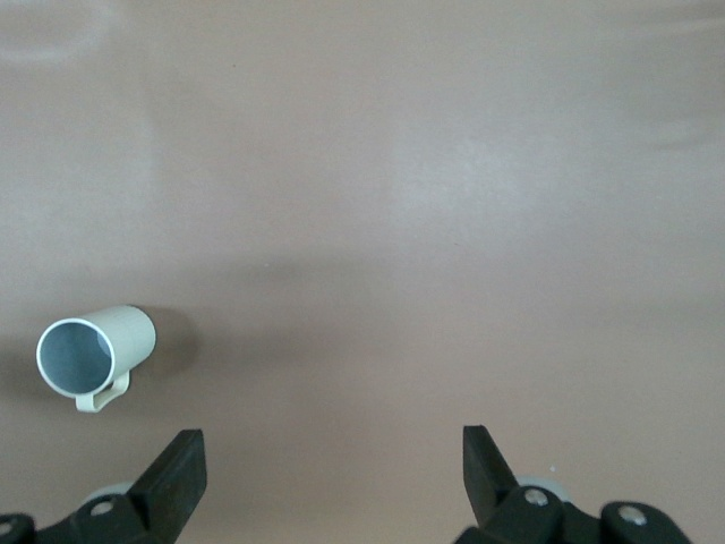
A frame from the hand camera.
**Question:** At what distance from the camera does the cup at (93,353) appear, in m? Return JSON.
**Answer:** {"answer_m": 0.510}

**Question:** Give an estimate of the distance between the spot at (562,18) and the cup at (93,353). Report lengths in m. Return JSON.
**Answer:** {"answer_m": 0.659}

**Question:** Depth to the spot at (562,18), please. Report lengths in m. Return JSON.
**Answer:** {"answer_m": 0.484}

